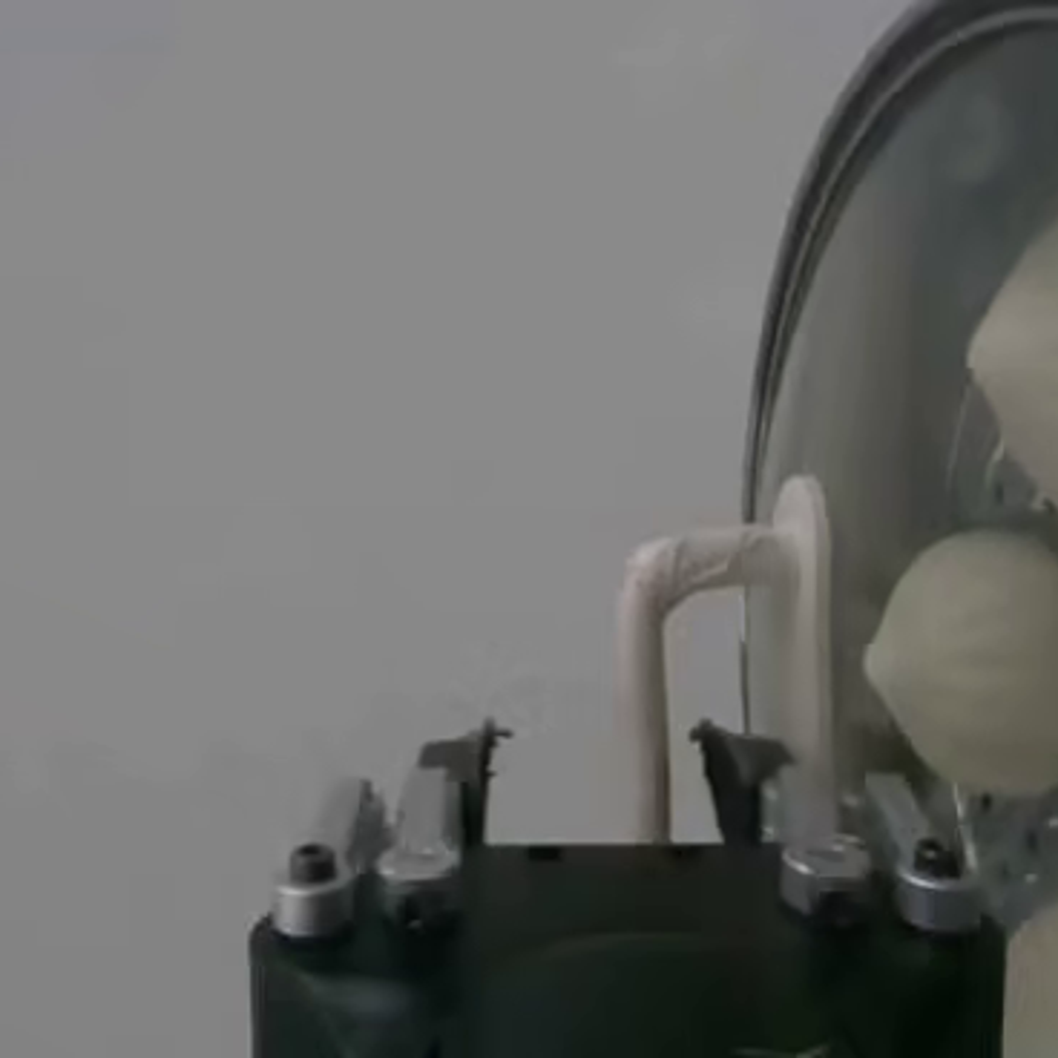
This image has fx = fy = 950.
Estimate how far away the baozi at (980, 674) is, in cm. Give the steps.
Actual span ≈ 7.5 cm
Edges: (980, 533), (980, 789)
Span in pixels = 789 − 533 = 256 px
Distance = focal length × actual span ÷ span in pixels = 950 × 7.5 ÷ 256 = 27.8 cm
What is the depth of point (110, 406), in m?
0.490
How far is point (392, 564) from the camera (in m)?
0.522
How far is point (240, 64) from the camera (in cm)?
48.7
